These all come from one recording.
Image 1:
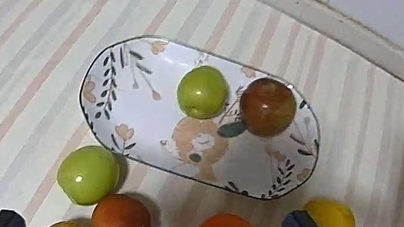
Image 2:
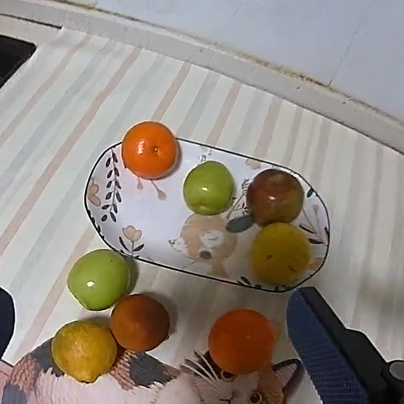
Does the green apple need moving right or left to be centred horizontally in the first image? right
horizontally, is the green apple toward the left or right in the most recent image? left
